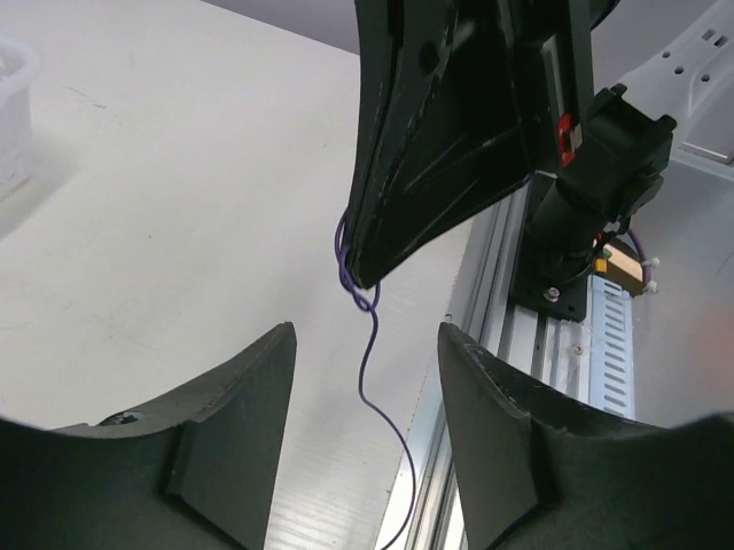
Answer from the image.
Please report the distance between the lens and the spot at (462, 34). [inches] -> 5.3 in, roughly.
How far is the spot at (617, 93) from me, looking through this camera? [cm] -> Somewhere near 34.3 cm.
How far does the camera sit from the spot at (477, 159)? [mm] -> Roughly 163 mm.
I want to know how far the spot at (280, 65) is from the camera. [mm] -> The depth is 584 mm.
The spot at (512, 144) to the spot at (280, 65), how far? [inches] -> About 20.1 in apart.
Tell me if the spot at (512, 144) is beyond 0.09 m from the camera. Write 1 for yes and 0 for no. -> 1
